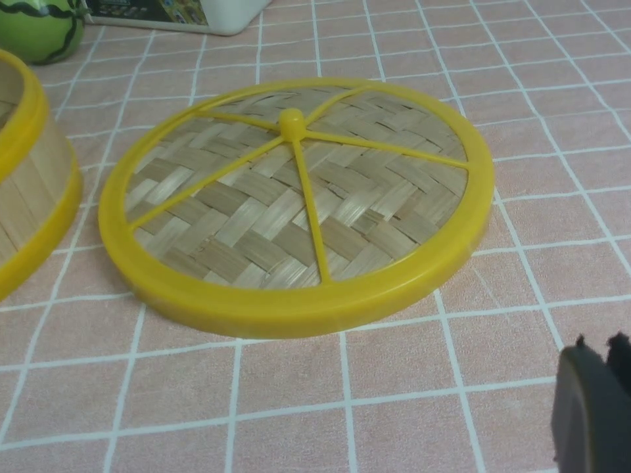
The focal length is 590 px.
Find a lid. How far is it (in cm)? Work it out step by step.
Position in the image: (294, 203)
Opposite edges: (104, 243), (494, 173)
Apparent size = sqrt((494 - 104)^2 + (243 - 173)^2) = 396 px
Physical size: about 21.0 cm
Distance from the camera = focal length * physical size / apparent size = 590 * 21.0 / 396 = 31.3 cm
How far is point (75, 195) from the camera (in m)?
0.356
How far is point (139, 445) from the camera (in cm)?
24.3
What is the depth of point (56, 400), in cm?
26.1
